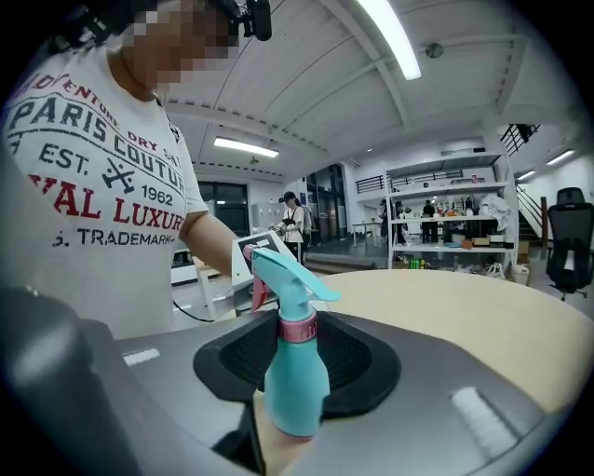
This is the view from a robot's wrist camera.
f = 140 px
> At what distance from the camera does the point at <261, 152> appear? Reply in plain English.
The camera's distance to the point at <261, 152> comes out to 2.33 m.
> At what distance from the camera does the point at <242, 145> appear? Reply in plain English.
The camera's distance to the point at <242, 145> comes out to 2.03 m.
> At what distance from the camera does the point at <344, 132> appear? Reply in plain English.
The camera's distance to the point at <344, 132> comes out to 2.40 m.
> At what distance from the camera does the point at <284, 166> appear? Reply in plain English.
The camera's distance to the point at <284, 166> comes out to 3.85 m.
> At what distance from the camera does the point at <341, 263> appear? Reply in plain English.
The camera's distance to the point at <341, 263> comes out to 3.00 m.
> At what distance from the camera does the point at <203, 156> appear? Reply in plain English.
The camera's distance to the point at <203, 156> comes out to 2.57 m.
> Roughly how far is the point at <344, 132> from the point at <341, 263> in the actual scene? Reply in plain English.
In the real scene, the point at <344, 132> and the point at <341, 263> are separated by 2.77 m, point to point.
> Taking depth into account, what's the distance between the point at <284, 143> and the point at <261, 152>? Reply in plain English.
distance from the point at <284, 143> to the point at <261, 152> is roughly 0.71 m
